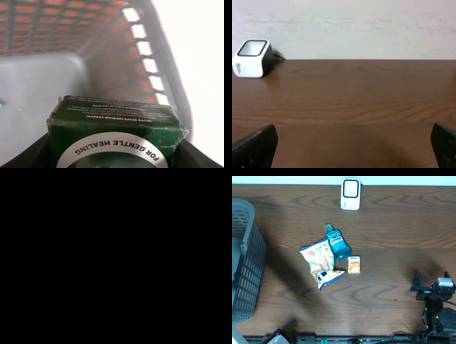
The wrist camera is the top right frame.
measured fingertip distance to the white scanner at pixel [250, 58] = 0.446 meters.
